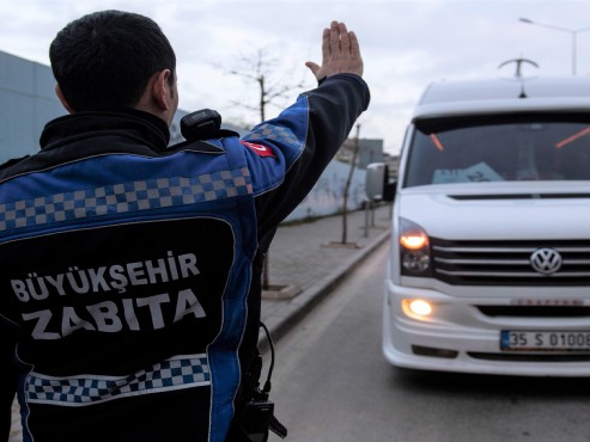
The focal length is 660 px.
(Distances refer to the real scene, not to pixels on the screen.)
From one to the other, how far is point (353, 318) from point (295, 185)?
6421 millimetres

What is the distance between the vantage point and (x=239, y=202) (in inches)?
49.7

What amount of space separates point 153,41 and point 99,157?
11.2 inches

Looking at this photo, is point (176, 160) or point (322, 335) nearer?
point (176, 160)

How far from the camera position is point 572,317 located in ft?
13.6

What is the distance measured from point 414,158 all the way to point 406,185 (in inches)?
10.6

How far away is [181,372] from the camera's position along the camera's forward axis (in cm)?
129

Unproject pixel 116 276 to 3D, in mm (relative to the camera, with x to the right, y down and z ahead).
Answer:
(-332, 104, 1250)

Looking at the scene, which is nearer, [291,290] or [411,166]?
[411,166]

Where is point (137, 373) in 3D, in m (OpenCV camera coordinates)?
(-0.30, 0.29, 1.29)

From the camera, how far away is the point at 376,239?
755 inches

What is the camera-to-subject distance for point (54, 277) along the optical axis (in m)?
1.26

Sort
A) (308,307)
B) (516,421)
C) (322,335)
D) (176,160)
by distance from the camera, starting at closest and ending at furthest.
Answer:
1. (176,160)
2. (516,421)
3. (322,335)
4. (308,307)

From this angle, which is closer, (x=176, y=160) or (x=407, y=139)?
(x=176, y=160)

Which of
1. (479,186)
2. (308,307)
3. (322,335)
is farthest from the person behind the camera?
(308,307)

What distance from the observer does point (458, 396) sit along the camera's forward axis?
4.49 m

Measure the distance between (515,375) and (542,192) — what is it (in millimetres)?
1291

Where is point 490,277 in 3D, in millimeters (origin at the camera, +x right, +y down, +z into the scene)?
(1258, 367, 4202)

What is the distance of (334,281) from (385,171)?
4.30 m

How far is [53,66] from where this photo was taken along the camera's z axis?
138 centimetres

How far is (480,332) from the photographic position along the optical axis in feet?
13.8

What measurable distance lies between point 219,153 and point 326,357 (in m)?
4.75

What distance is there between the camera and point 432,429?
391 cm
